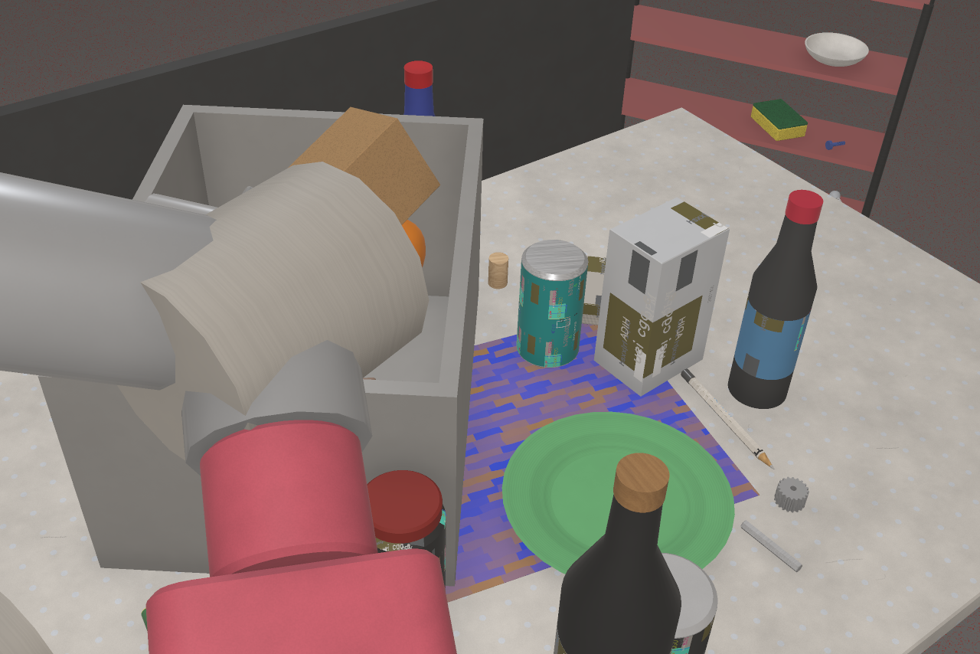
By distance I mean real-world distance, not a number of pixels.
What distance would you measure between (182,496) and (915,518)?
642 millimetres

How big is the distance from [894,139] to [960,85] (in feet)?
1.647

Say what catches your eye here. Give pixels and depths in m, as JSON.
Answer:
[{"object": "pencil", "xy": [726, 416], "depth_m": 1.062}, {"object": "plate", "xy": [579, 483], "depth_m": 0.996}]

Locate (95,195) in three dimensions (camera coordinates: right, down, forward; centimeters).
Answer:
(-17.1, -5.7, 46.7)

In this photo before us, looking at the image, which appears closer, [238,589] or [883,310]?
[238,589]

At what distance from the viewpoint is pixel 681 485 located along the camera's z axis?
3.267ft

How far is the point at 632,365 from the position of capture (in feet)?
3.554

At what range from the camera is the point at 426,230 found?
1.148m

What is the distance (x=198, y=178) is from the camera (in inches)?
43.16

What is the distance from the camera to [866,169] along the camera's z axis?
87.35 inches

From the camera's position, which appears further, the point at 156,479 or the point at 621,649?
the point at 156,479

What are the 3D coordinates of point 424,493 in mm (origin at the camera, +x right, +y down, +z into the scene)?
(-48, 122, 795)

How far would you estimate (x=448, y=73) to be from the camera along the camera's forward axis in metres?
1.439

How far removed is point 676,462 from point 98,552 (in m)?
0.517

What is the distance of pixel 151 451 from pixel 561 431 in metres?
0.390

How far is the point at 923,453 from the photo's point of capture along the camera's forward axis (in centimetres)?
104.4

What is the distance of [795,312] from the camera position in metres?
1.005

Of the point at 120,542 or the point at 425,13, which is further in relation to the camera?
the point at 425,13
